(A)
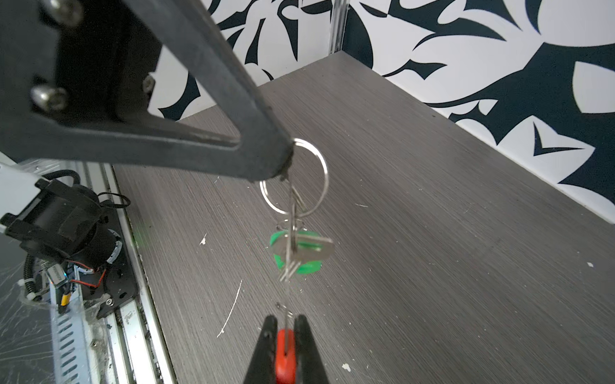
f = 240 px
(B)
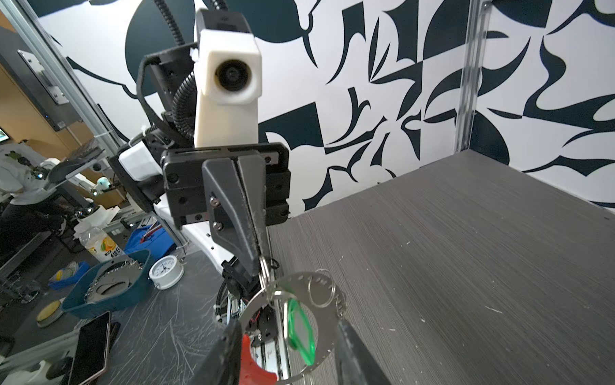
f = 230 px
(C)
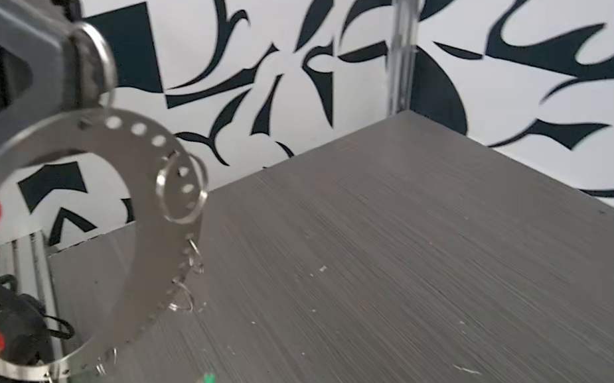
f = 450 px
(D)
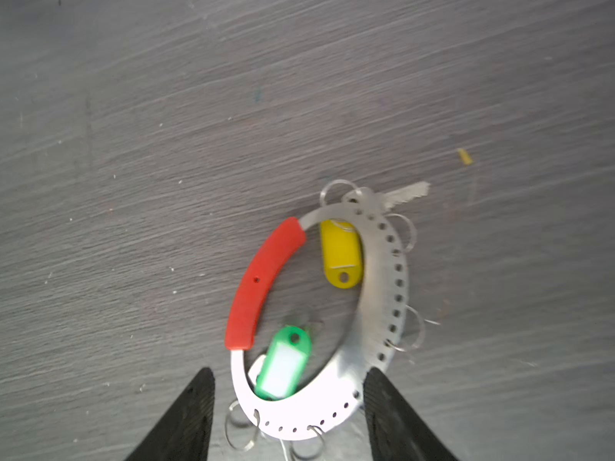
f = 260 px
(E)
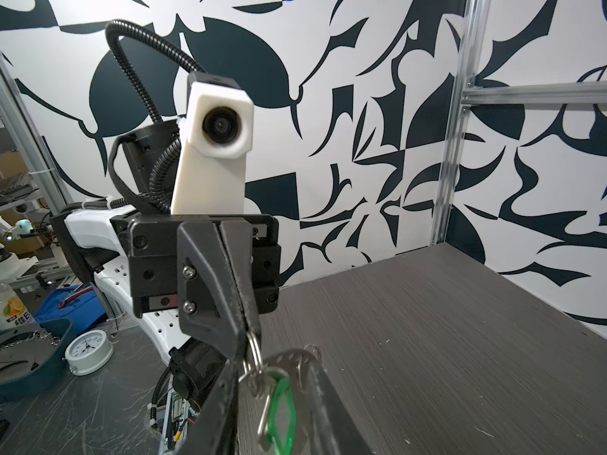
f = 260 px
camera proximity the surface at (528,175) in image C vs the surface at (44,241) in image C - the surface at (44,241) in image C
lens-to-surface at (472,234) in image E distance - 0.82 m
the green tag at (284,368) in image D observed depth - 0.15 m
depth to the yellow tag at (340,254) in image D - 0.16 m
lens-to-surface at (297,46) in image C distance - 0.81 m
